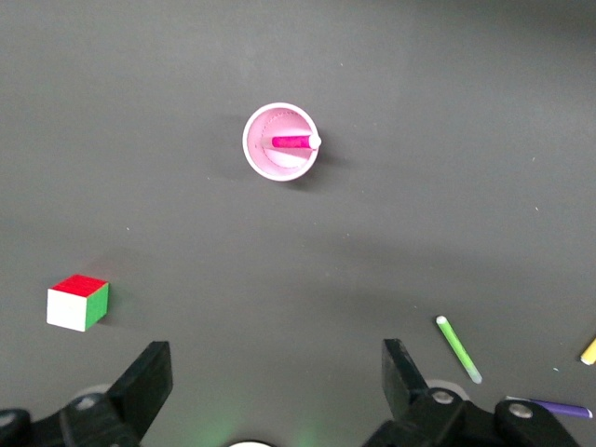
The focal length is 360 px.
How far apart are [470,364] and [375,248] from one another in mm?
246

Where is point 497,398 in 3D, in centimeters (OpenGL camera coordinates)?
(32.7, -28.4, -59.4)

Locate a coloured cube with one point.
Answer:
(78, 302)

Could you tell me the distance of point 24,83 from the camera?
1.720 feet

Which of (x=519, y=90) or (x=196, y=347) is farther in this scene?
(x=196, y=347)

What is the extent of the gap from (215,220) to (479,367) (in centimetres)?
48.5

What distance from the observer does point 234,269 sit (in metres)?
0.573

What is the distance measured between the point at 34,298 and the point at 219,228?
1.174ft

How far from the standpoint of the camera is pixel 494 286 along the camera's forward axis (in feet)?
1.794

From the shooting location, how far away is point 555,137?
0.487 m

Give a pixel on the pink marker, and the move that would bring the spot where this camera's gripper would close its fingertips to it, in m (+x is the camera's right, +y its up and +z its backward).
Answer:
(295, 142), offset (0.004, 0.164, -0.271)

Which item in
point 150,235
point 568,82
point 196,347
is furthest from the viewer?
point 196,347

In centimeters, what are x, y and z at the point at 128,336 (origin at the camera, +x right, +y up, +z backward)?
(-29.9, -18.9, -62.0)

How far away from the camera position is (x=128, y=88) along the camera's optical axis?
515mm

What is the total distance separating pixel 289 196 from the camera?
53.7 centimetres

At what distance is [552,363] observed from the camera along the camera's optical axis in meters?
0.571

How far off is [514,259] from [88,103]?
67.0 cm

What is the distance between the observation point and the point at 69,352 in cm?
63.9

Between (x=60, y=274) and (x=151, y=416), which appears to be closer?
(x=151, y=416)
